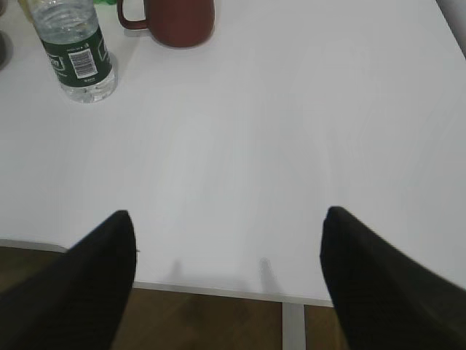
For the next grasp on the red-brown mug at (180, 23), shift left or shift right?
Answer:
left
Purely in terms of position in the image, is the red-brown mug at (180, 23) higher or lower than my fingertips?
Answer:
higher
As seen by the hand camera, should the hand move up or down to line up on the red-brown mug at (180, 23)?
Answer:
up
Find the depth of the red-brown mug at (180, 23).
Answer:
374 millimetres
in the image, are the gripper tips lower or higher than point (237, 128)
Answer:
lower
